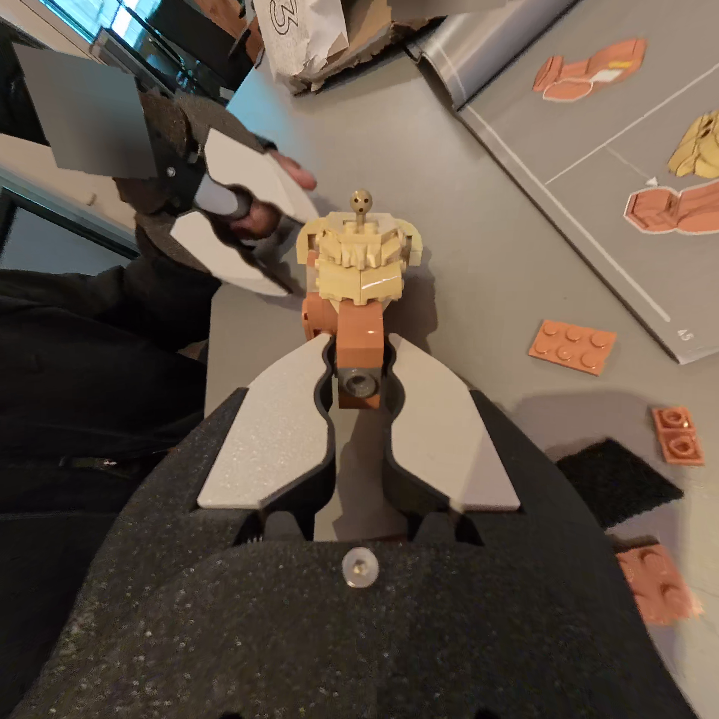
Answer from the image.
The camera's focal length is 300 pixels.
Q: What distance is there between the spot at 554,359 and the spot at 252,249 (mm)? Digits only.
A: 294
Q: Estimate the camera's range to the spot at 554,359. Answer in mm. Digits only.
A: 118
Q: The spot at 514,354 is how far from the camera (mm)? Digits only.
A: 131
